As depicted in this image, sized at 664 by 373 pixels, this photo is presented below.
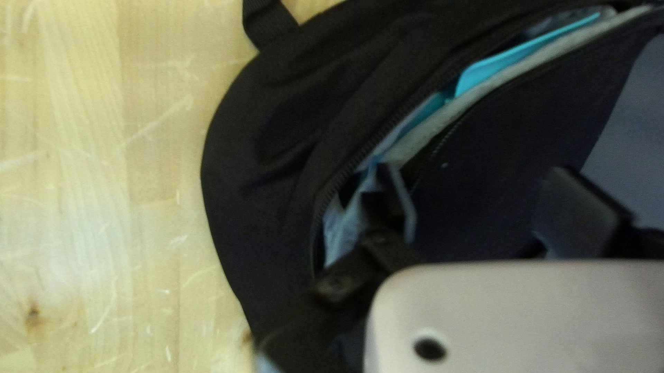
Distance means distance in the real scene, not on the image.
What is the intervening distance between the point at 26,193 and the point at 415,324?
0.191 m

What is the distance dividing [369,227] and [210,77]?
4.93 inches

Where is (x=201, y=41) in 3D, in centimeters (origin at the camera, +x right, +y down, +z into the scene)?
(-6.3, -7.1, 18.5)

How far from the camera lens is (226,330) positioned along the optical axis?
1.031ft

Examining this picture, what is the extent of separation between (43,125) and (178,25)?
0.251 feet

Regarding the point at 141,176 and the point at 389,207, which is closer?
the point at 389,207

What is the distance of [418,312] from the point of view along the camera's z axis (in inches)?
3.04

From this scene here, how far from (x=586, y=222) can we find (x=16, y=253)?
0.847 feet

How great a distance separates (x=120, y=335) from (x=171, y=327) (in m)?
0.035

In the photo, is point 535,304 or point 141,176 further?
point 141,176

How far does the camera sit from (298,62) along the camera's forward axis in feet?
0.642

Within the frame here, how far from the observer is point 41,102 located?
0.522ft

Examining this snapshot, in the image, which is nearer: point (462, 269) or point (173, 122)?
point (462, 269)

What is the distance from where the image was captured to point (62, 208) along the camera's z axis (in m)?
0.187

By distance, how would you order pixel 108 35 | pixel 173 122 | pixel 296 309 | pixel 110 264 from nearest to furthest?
pixel 296 309
pixel 108 35
pixel 173 122
pixel 110 264

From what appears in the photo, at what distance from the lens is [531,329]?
69mm

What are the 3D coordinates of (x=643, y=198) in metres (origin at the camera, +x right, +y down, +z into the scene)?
(0.479, 0.027, 0.546)

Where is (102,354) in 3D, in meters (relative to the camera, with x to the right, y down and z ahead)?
(-0.152, 0.120, 0.249)

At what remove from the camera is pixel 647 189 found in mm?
541

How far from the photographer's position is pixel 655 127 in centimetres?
53.5

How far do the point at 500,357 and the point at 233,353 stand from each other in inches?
12.74

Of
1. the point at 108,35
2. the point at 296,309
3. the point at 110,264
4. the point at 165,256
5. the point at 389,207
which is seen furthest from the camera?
the point at 165,256

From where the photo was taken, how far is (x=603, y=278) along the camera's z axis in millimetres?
84
